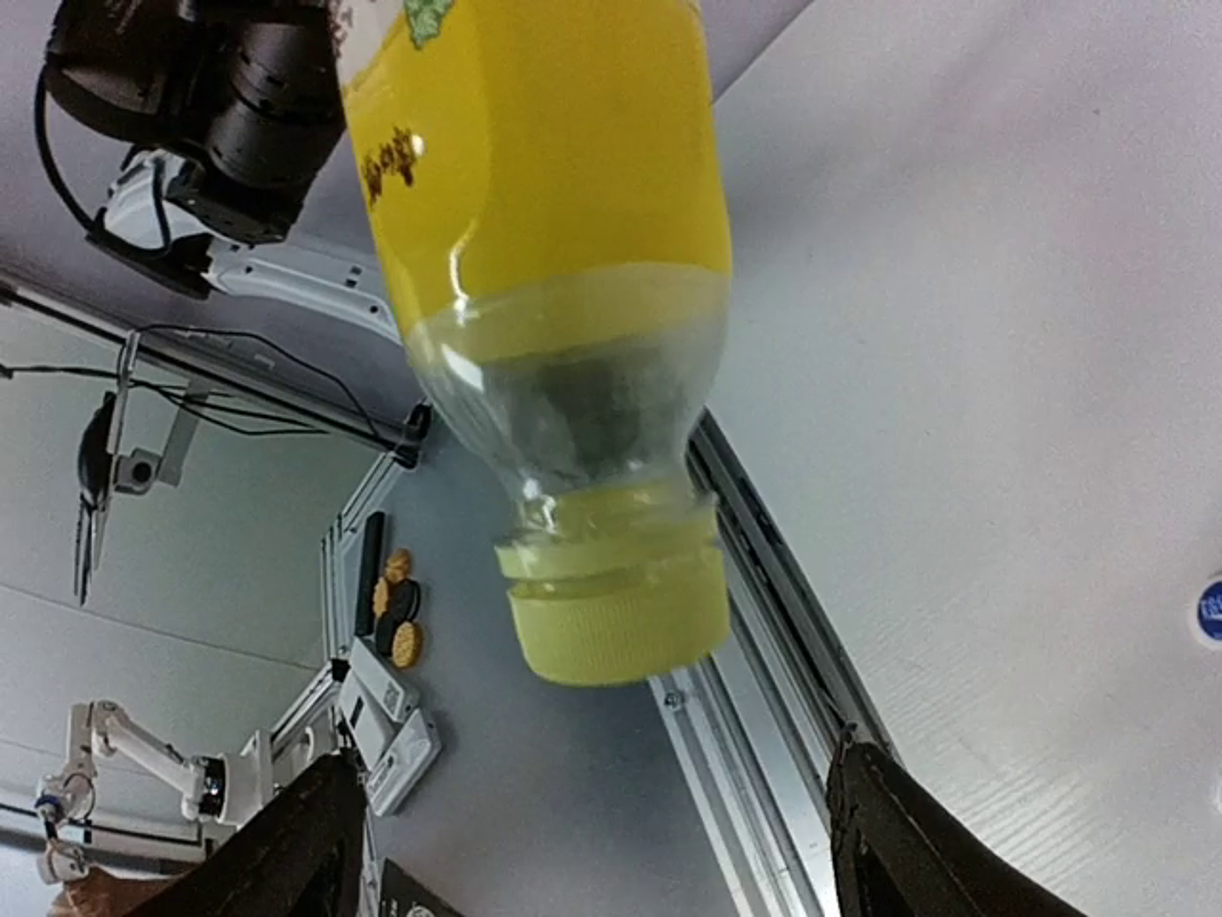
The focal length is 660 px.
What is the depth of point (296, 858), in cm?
6.8
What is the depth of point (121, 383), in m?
0.486
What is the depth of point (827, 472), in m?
0.367
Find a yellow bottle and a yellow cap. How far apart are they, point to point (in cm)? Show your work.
Yellow bottle: at (531, 138), depth ≈ 6.3 cm
Yellow cap: at (652, 625), depth ≈ 7.6 cm
Offset in the image plane ≈ 5.5 cm
Depth offset = 7.6 - 6.3 = 1.3 cm
Total distance = √(offset in the image plane² + depth offset²) = √(5.5² + 1.3²) = 5.7 cm
